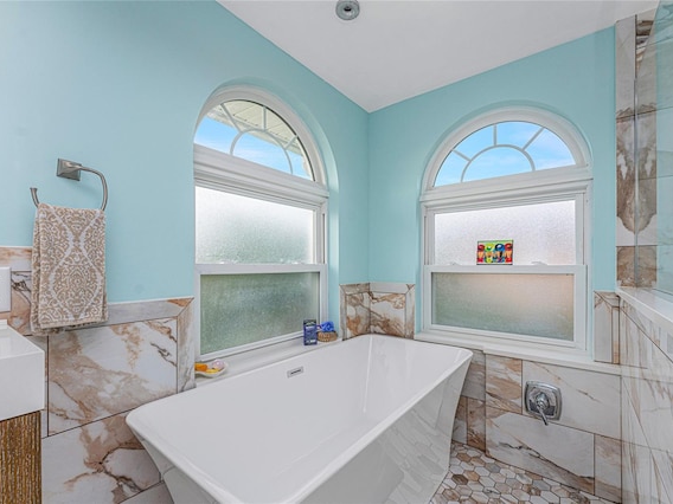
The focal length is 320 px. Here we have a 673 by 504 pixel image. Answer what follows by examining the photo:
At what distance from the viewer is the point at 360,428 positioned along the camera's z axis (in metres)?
2.13

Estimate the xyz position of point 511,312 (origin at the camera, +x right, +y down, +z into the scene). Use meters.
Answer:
(1.22, 0.42, 2.18)

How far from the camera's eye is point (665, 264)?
1371 millimetres

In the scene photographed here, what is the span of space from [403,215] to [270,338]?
139cm

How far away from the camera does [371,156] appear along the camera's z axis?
280cm

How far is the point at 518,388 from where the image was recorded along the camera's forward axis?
1.93 m

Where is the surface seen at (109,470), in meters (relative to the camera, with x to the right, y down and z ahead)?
(-0.89, 0.86, 1.30)

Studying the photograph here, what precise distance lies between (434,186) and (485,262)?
72cm

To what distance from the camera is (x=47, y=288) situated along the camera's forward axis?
110 cm

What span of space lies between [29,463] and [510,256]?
2379mm

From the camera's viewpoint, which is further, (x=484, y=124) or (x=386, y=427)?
(x=484, y=124)

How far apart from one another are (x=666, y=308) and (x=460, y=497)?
1380 millimetres

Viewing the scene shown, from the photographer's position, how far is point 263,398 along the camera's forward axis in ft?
5.70

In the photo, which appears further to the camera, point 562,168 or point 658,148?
point 562,168

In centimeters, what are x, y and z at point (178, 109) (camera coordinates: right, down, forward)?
(-74, -68, 154)

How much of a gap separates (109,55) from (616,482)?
123 inches

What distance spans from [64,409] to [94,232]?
0.65 meters

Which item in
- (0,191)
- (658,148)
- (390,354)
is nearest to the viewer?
(0,191)

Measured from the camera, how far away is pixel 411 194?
100 inches

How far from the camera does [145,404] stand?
1.40 meters

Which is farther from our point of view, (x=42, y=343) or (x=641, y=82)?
(x=641, y=82)

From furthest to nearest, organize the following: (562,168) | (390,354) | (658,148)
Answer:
(390,354) > (562,168) > (658,148)

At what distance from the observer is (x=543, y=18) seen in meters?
1.71
